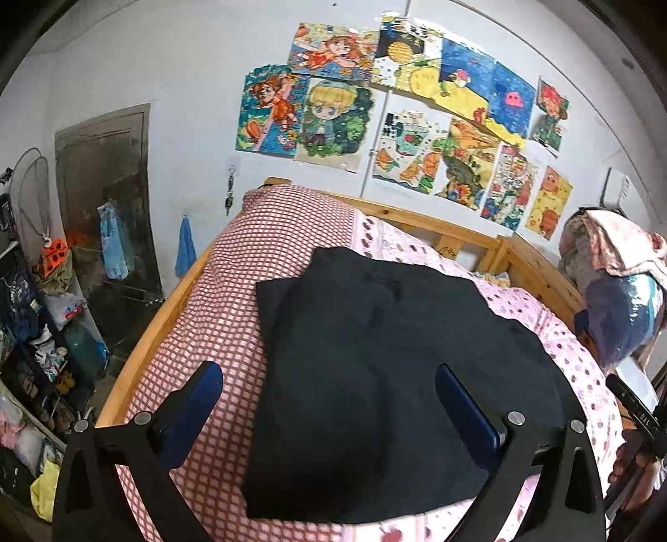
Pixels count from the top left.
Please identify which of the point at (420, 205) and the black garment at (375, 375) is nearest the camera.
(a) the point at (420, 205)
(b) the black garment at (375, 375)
b
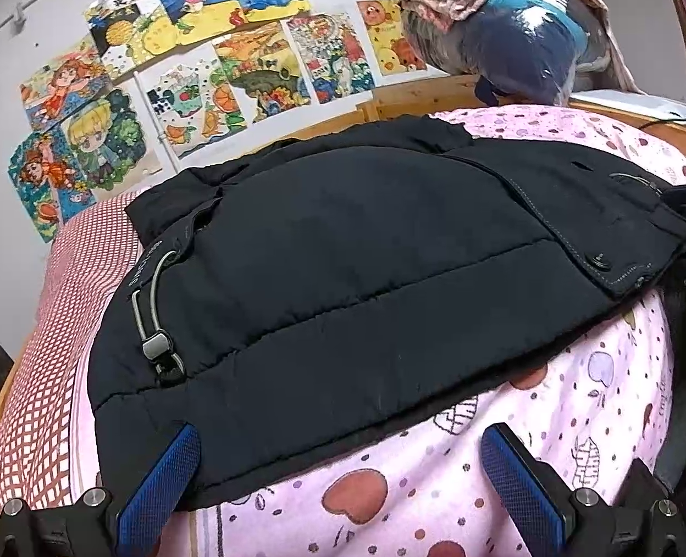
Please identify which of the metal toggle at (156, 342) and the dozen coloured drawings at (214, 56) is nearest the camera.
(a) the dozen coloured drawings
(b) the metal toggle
b
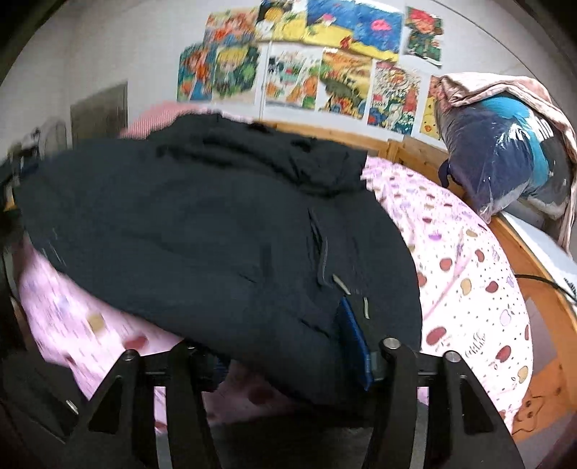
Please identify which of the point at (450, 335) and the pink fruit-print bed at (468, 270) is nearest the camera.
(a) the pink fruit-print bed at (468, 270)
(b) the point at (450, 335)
b
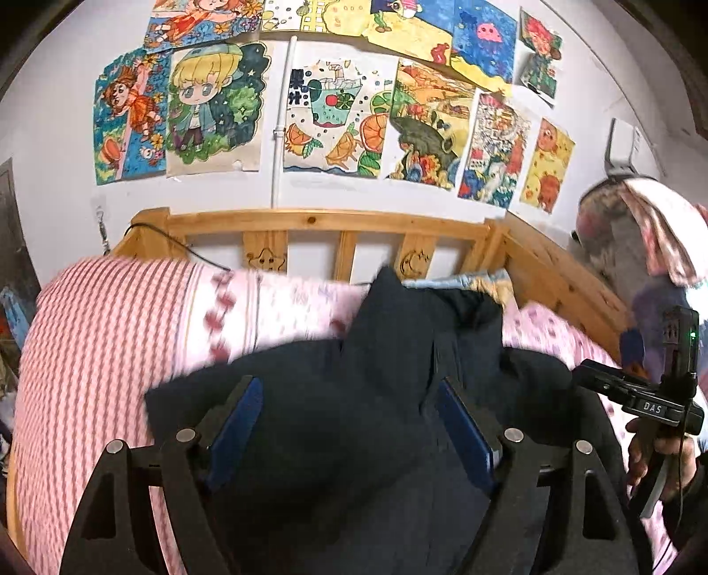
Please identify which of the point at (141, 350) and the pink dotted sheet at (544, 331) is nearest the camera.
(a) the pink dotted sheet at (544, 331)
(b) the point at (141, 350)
b
